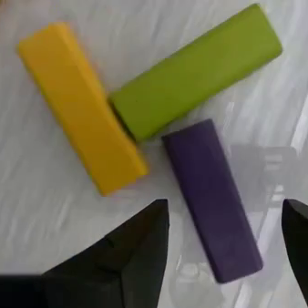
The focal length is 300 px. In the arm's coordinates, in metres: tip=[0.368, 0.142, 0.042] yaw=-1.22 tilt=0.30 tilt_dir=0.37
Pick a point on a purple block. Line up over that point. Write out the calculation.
Purple block: pixel (213, 201)
Where the gripper would land: (216, 202)
Offset right in the image: about -0.002 m
Offset up in the image: about 0.001 m
Image right, in the arm's axes = (cos(yaw), sin(yaw)) = (cos(-1.22), sin(-1.22)) = (0.344, -0.939)
Image up, in the arm's axes = (-sin(yaw), cos(yaw)) = (0.939, 0.344)
Move = offset right * image right + offset up * image up = -0.002 * (0.344, -0.939) + 0.001 * (0.939, 0.344) = (0.000, 0.002) m
Target = tip + move = (0.368, 0.142) + (0.000, 0.002) = (0.368, 0.144) m
Length of the move = sqrt(0.000^2 + 0.002^2) = 0.002 m
Lined up before the move (within 0.02 m)? 0.002 < 0.02, so yes
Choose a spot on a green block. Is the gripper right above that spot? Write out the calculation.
Green block: pixel (194, 68)
Where the gripper would land: (216, 202)
Offset right in the image: about -0.012 m
Offset up in the image: about 0.059 m
Image right, in the arm's axes = (cos(yaw), sin(yaw)) = (cos(-1.22), sin(-1.22)) = (0.344, -0.939)
Image up, in the arm's axes = (-sin(yaw), cos(yaw)) = (0.939, 0.344)
Move = offset right * image right + offset up * image up = -0.012 * (0.344, -0.939) + 0.059 * (0.939, 0.344) = (0.051, 0.032) m
Target = tip + move = (0.368, 0.142) + (0.051, 0.032) = (0.419, 0.174) m
Length of the move = sqrt(0.051^2 + 0.032^2) = 0.060 m
Lined up (within 0.02 m)? 0.060 >= 0.02, so no
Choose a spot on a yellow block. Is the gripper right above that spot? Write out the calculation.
Yellow block: pixel (80, 104)
Where the gripper would land: (216, 202)
Offset right in the image: about -0.060 m
Offset up in the image: about 0.043 m
Image right, in the arm's axes = (cos(yaw), sin(yaw)) = (cos(-1.22), sin(-1.22)) = (0.344, -0.939)
Image up, in the arm's axes = (-sin(yaw), cos(yaw)) = (0.939, 0.344)
Move = offset right * image right + offset up * image up = -0.060 * (0.344, -0.939) + 0.043 * (0.939, 0.344) = (0.020, 0.071) m
Target = tip + move = (0.368, 0.142) + (0.020, 0.071) = (0.388, 0.213) m
Length of the move = sqrt(0.020^2 + 0.071^2) = 0.074 m
Lined up (within 0.02 m)? 0.074 >= 0.02, so no
